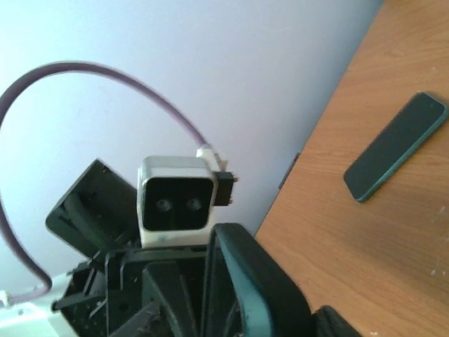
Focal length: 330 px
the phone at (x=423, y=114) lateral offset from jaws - 21.3 cm right.
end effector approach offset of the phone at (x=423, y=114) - 32.5 cm.
